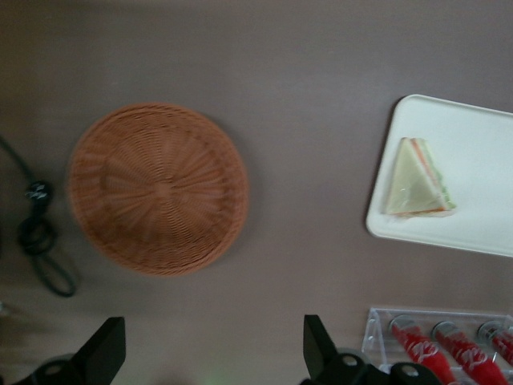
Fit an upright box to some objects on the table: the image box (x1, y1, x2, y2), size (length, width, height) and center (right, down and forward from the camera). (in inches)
- round wicker basket: [69, 103, 248, 275], [11.3, 10.9, 2.3], [-6.4, -0.2, 21.2] in

